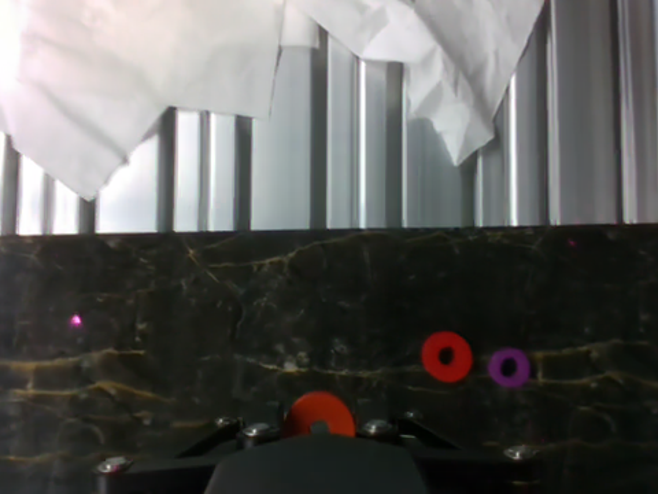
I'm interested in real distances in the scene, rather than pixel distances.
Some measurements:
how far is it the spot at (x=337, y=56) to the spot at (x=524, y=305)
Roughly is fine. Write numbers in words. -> one hundred sixty-two millimetres
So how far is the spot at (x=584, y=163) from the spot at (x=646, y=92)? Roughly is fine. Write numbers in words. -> fifty-one millimetres
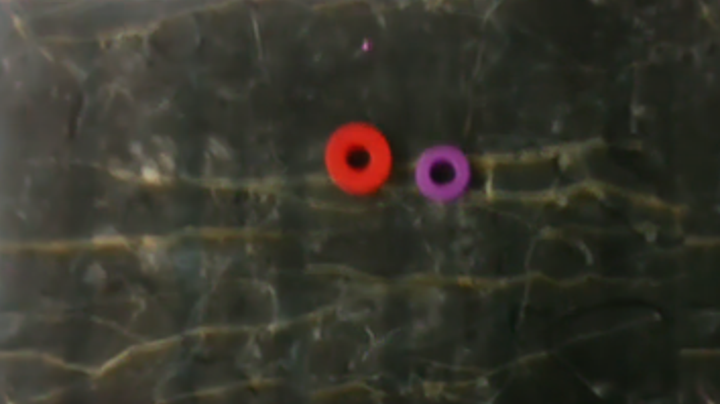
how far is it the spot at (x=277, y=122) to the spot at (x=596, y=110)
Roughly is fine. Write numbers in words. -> one hundred nineteen millimetres
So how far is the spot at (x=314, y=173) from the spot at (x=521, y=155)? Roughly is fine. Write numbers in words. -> seventy-seven millimetres
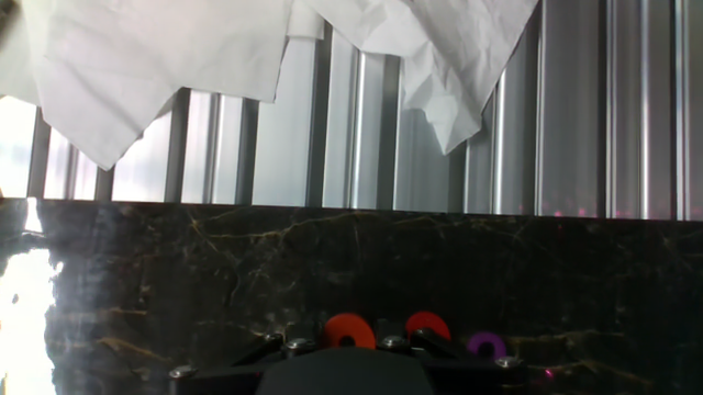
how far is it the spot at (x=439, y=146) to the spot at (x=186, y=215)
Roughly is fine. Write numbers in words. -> one hundred forty-six millimetres
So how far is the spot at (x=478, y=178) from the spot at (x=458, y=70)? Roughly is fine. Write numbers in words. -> sixty-one millimetres
